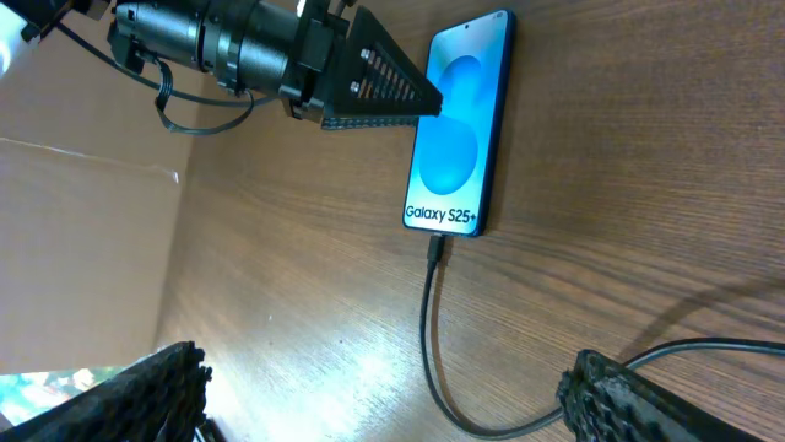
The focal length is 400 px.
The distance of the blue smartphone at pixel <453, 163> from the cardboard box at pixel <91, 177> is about 0.72 m.
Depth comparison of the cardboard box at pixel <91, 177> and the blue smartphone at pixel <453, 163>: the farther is the cardboard box.
